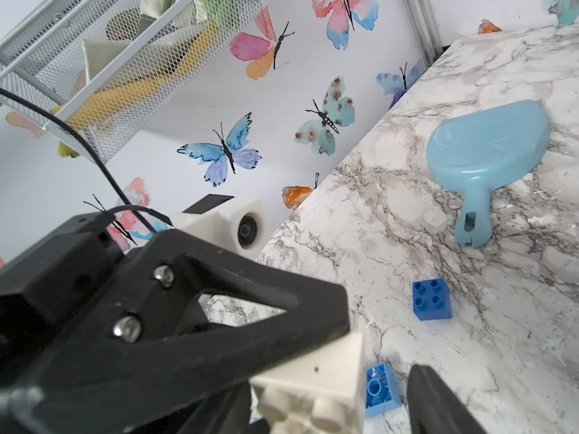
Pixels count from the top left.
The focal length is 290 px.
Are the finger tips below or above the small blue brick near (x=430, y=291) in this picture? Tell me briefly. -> The finger tips appear below the small blue brick near (x=430, y=291) in the picture.
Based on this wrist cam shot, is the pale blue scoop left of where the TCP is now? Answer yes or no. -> No
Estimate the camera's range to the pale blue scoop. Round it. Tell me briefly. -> Estimated at 0.34 meters.
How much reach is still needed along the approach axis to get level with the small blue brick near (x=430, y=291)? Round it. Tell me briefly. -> Estimated 0.16 meters.
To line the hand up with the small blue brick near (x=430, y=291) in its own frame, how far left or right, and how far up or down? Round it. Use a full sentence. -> Move the gripper 0.10 meters to the right and 0.10 meters down.
